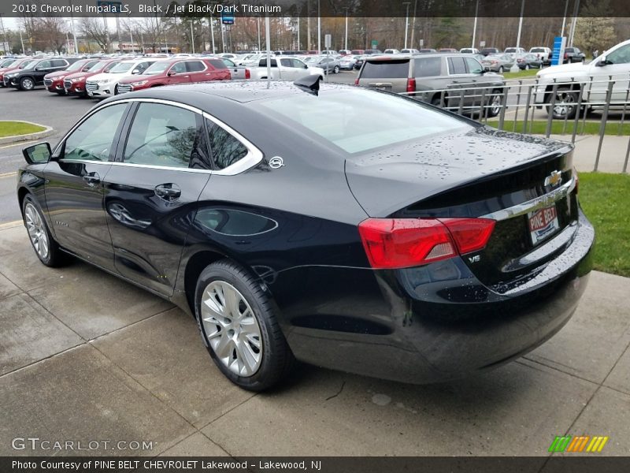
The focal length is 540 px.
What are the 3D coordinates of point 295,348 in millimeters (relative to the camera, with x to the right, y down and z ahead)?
(-96, 553, 2682)

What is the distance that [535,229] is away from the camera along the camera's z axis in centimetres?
256

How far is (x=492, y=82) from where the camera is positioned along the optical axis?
1425 cm

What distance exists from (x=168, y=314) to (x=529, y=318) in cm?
261

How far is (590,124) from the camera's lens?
12.2m

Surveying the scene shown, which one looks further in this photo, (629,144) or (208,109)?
(629,144)

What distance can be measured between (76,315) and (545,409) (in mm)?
3229

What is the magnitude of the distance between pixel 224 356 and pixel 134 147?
160 cm

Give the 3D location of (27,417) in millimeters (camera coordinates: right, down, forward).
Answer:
(-1536, 965, 2885)

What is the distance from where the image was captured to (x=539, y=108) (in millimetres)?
16031

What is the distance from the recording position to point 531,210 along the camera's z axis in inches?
98.9

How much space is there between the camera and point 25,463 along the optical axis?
2570mm

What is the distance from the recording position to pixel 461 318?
7.35ft

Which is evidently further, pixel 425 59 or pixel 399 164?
pixel 425 59

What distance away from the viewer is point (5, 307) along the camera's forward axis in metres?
4.21

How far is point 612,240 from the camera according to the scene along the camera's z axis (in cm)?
484

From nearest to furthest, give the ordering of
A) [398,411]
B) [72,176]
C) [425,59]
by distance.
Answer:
[398,411] < [72,176] < [425,59]

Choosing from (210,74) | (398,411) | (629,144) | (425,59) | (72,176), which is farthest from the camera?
(210,74)

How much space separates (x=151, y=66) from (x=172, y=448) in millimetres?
22641

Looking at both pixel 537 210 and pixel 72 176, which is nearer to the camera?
pixel 537 210

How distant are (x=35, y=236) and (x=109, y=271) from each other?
1464mm

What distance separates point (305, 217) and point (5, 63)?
45.6 meters

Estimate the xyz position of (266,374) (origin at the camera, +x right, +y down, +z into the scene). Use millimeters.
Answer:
(-257, 728, 2863)
